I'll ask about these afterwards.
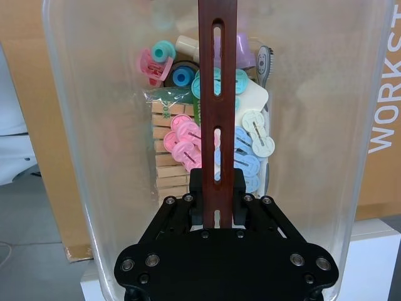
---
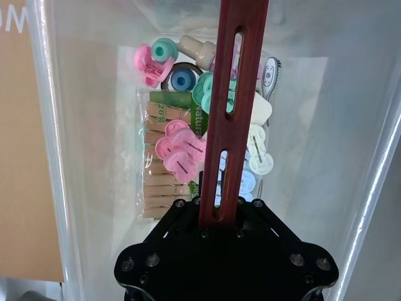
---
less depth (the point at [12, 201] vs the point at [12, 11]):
the point at [12, 11]
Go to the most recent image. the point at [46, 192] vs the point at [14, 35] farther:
the point at [46, 192]
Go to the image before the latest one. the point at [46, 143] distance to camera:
31.4 centimetres
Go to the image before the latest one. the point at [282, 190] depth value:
35.4 centimetres
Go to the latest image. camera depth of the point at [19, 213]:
46.4 centimetres
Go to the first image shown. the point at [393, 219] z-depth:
43.4 centimetres
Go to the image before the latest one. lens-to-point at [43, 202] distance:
84.9 centimetres
